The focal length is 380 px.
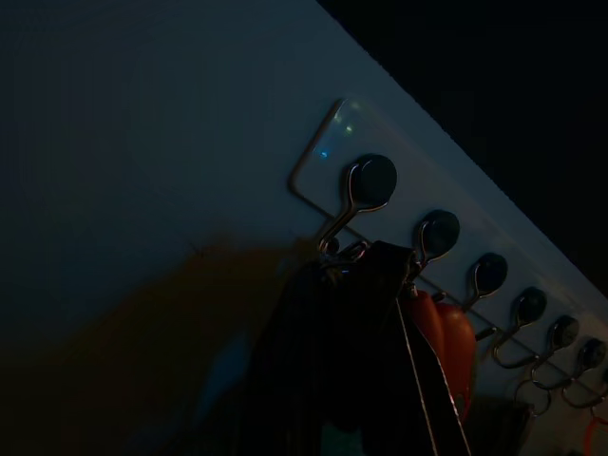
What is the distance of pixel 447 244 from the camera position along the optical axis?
171 mm

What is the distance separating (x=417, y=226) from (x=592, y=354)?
186 millimetres

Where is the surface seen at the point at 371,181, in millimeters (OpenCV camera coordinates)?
(27, -18, 150)

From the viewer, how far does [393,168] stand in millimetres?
155

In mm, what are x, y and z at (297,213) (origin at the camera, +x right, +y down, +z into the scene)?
(-2, -6, 146)

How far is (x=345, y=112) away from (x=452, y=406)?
10.8cm

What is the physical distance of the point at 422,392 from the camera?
0.070m

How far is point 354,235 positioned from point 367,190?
19mm

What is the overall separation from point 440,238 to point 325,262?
0.304 feet

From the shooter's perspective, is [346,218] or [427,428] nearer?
[427,428]

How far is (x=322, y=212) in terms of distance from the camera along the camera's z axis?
0.149 metres

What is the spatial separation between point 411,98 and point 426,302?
8.7cm

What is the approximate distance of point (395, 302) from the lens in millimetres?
75

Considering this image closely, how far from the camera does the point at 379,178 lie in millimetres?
152

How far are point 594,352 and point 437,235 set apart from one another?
0.579 ft

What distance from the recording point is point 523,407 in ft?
0.759

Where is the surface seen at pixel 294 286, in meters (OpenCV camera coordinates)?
(-0.002, 0.014, 0.089)

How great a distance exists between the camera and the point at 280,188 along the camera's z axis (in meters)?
0.141

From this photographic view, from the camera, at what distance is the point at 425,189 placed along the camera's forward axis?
16.4 centimetres
